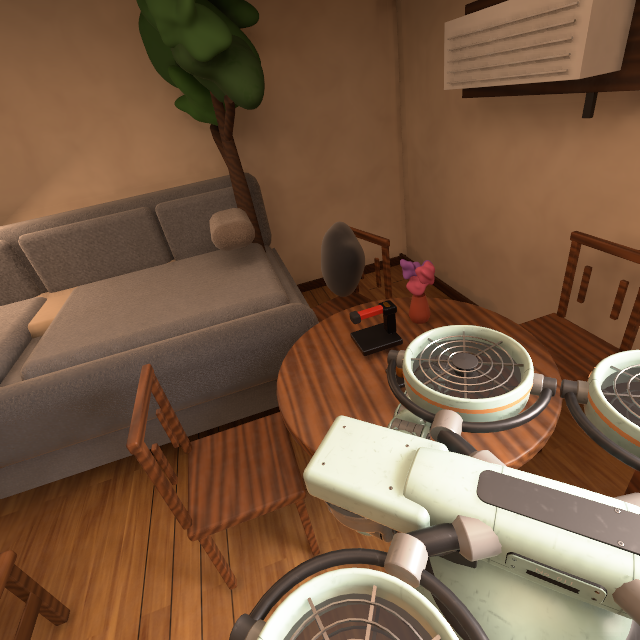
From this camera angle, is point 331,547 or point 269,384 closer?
point 331,547

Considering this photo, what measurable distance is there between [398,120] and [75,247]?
113.65 inches

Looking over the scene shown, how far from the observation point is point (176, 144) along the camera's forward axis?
2.982 m

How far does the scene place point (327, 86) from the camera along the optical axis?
10.149 ft

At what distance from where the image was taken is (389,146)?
3.474 metres

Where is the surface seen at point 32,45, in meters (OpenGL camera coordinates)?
(-1.918, 1.831, -2.481)

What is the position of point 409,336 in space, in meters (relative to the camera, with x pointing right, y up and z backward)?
(0.391, -0.072, -1.623)

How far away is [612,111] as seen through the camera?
1.660 metres

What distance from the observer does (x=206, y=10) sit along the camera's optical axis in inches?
73.79

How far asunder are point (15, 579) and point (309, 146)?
3.301 metres

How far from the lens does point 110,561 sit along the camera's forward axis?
1799mm

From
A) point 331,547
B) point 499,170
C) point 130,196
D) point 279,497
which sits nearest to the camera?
point 279,497

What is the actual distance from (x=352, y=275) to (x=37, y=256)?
2.282m

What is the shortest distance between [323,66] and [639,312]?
9.228 ft

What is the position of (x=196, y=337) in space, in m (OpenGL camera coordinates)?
(-0.612, -0.087, -1.845)

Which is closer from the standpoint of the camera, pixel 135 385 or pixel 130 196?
pixel 135 385

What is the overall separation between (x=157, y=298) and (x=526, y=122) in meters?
2.398

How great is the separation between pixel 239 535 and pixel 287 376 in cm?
89.4

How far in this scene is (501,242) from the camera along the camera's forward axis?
2.591 m

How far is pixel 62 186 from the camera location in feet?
9.506

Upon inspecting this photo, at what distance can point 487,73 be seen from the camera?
180.0 cm

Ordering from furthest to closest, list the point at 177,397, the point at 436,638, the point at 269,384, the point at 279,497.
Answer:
the point at 269,384 → the point at 177,397 → the point at 279,497 → the point at 436,638

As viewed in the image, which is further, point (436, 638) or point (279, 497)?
point (279, 497)
